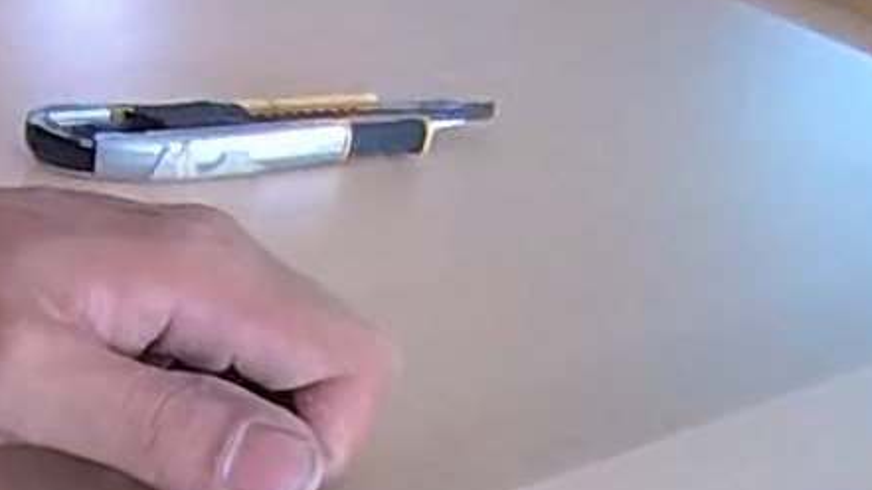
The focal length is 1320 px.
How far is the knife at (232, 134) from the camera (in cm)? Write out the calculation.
Edges: (23, 137), (492, 117)
Actual span across the line of sight ≈ 16.0 cm
Apparent span = √((492 − 23)² + (137 − 117)²) = 469 px
Depth = focal length × actual span ÷ apparent span = 1320 × 16.0 ÷ 469 = 45.0 cm
